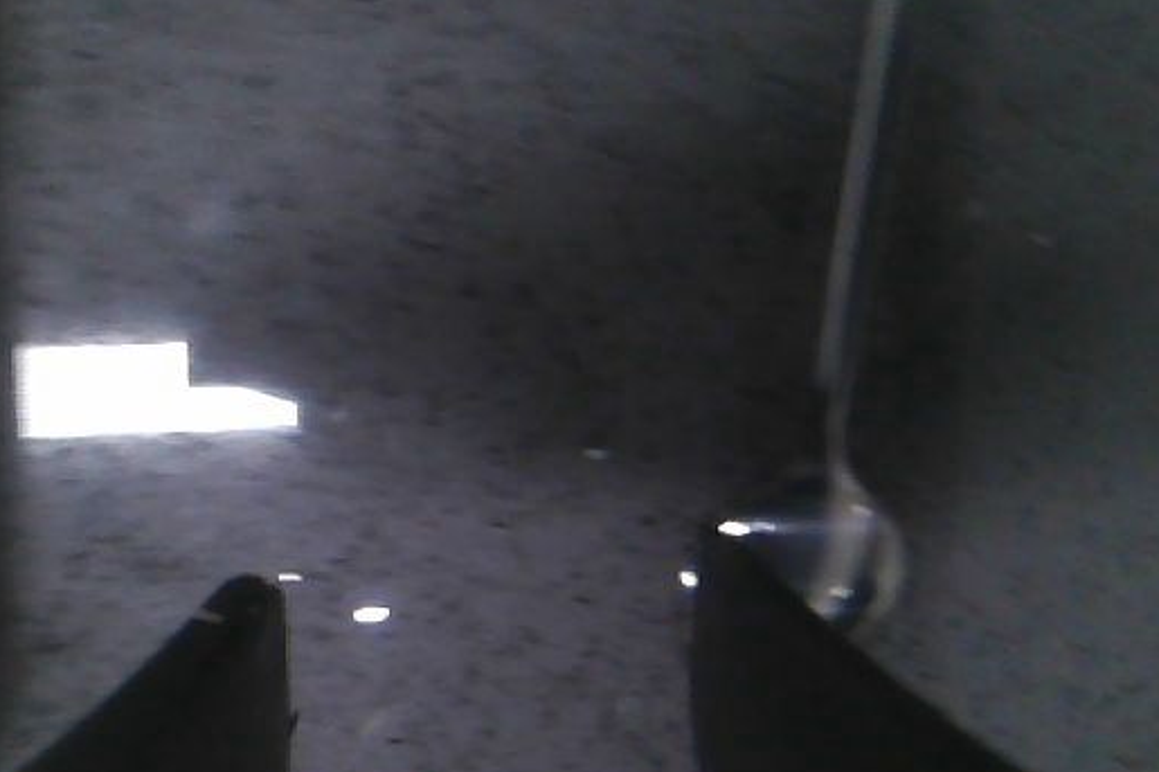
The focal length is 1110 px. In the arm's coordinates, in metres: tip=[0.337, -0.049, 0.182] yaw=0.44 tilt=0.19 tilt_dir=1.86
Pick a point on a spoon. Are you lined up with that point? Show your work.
Spoon: pixel (820, 530)
Spot straight below the gripper: (485, 468)
Gap right in the image ≈ 0.057 m
Gap up in the image ≈ -0.013 m
Image right, in the arm's axes = (cos(yaw), sin(yaw)) = (cos(0.44), sin(0.44)) = (0.905, 0.426)
Image up, in the arm's axes = (-sin(yaw), cos(yaw)) = (-0.426, 0.905)
Move = gap right × image right + gap up × image up = 0.057 × (0.905, 0.426) + (-0.013) × (-0.426, 0.905) = (0.057, 0.013) m
Target = tip + move = (0.337, -0.049) + (0.057, 0.013) = (0.394, -0.036) m
Length of the move = √(0.057² + 0.013²) = 0.058 m
Lined up (within 0.02 m)? 0.058 ≥ 0.02, so no
